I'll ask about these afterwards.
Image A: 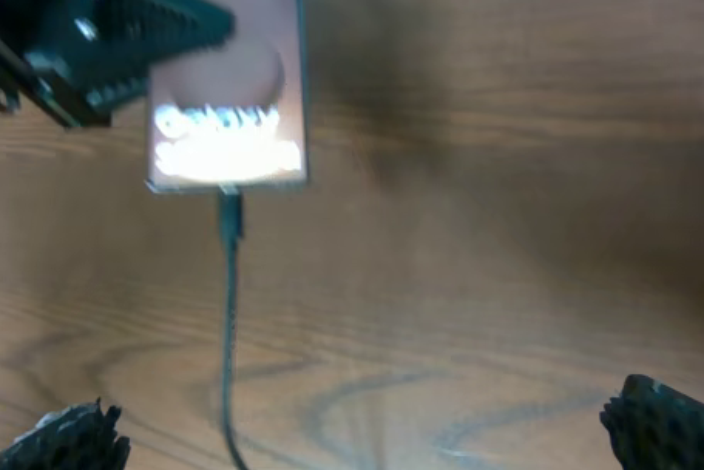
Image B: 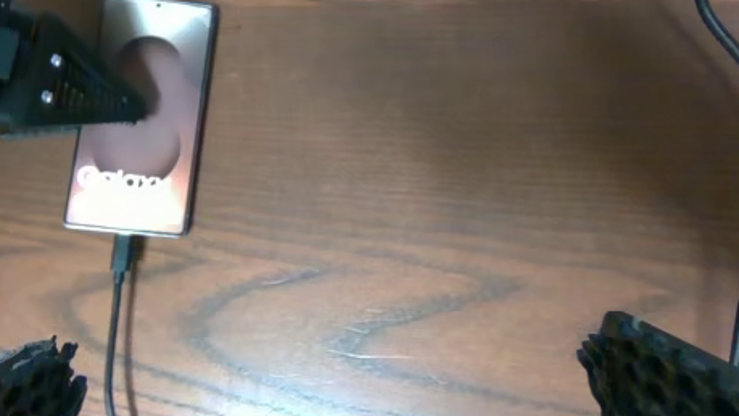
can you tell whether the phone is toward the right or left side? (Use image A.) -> left
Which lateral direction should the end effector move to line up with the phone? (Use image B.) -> left
